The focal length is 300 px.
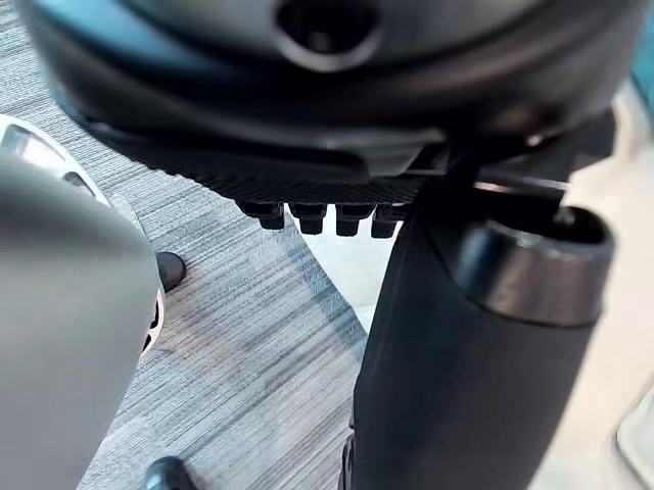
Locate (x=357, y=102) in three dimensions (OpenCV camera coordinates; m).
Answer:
(0.003, -0.024, 0.045)

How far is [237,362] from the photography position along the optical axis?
1.952 feet

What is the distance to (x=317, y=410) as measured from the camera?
63.6 cm

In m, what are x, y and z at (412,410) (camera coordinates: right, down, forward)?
(0.014, 0.030, 0.060)

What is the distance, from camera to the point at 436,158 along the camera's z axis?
0.180 ft

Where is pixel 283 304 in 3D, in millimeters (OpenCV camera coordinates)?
(-117, 90, 628)

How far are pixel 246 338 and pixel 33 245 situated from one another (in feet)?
1.655

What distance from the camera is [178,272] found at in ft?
1.803

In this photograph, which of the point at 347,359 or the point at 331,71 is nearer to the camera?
the point at 331,71

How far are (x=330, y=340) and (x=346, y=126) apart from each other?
0.635 metres

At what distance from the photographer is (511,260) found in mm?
46

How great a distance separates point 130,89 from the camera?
4.7 cm

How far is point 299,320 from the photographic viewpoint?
636mm

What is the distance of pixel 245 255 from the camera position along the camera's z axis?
0.609 m

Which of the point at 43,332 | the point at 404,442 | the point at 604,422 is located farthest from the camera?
the point at 604,422

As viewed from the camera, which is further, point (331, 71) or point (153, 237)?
point (153, 237)

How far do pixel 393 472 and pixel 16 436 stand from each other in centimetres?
15.5

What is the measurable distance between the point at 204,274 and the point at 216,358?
0.164 m

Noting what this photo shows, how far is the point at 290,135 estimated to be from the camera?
0.051 metres

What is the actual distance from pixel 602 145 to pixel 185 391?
66.6 cm

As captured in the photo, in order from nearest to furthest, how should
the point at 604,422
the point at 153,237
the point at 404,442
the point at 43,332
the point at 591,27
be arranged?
1. the point at 591,27
2. the point at 404,442
3. the point at 43,332
4. the point at 604,422
5. the point at 153,237

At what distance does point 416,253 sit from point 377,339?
0.023 m
